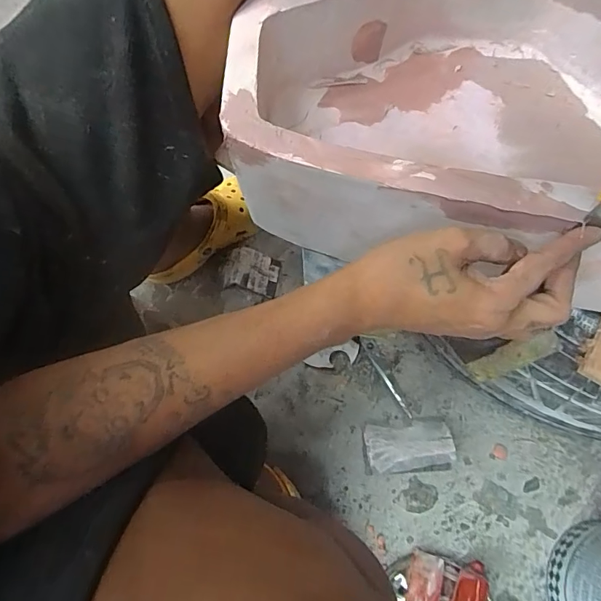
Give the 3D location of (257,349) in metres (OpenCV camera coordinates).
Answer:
(-0.025, 0.028, 0.252)

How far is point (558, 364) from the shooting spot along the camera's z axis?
41.6 cm

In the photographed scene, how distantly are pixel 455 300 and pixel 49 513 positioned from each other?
0.777ft

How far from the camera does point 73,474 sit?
0.731 feet

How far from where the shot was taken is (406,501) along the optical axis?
576 millimetres

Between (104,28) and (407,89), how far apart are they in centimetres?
26.5

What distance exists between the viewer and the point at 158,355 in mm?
249

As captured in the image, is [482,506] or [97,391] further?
[482,506]

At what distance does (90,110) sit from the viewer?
35.5 centimetres

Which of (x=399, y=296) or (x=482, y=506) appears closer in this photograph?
(x=399, y=296)

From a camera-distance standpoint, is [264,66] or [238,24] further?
[264,66]

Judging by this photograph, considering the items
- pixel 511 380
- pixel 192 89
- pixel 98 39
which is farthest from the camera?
pixel 511 380

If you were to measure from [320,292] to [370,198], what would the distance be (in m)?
0.086

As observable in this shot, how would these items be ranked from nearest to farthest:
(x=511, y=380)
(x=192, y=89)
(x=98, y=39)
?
(x=98, y=39) < (x=192, y=89) < (x=511, y=380)

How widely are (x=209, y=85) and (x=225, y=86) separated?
0.064 m

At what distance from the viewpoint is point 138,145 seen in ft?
1.239

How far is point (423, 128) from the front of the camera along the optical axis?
0.400 m

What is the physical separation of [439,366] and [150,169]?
469mm

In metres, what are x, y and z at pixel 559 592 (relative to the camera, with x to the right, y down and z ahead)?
(0.299, 0.338, 0.509)

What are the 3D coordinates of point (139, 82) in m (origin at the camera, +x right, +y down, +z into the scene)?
(-0.129, -0.174, 0.352)

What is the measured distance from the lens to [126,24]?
0.331 meters

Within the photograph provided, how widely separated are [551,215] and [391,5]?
247 mm

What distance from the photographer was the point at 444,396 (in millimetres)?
627
